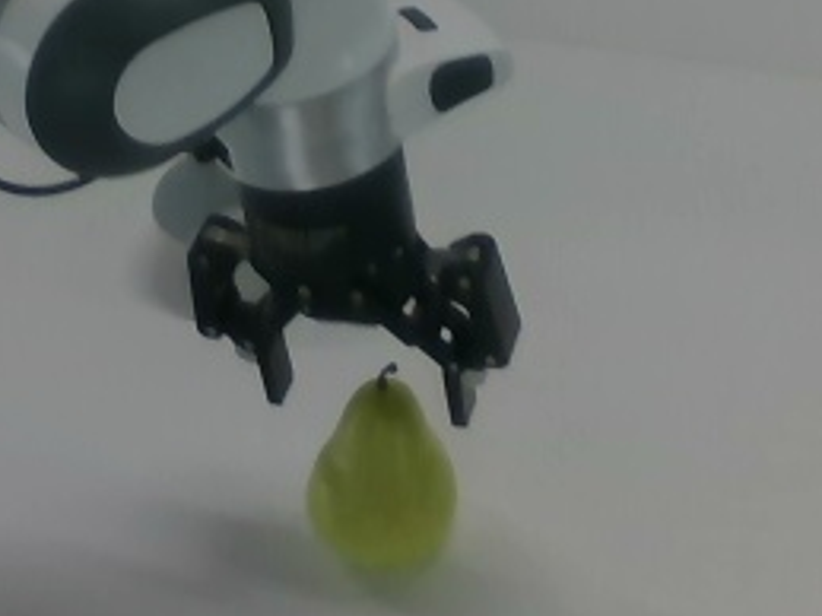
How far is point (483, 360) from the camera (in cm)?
86.3
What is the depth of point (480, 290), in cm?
83.7
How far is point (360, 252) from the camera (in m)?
0.827
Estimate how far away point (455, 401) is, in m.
0.889
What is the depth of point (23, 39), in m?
0.696
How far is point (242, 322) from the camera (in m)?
0.919
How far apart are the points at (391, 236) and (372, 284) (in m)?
0.036
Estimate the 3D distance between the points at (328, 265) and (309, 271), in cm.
0.9
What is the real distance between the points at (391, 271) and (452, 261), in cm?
2.7
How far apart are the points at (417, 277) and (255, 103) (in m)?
0.133
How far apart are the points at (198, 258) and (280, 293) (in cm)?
4.1
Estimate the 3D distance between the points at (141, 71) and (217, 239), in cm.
21.4
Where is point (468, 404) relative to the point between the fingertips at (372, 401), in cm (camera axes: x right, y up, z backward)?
4.0, 0.4, 3.4
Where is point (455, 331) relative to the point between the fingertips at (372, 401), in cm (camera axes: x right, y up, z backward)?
3.3, 3.9, 4.0
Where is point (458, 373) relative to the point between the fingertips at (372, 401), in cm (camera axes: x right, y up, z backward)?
3.2, 2.2, 5.3
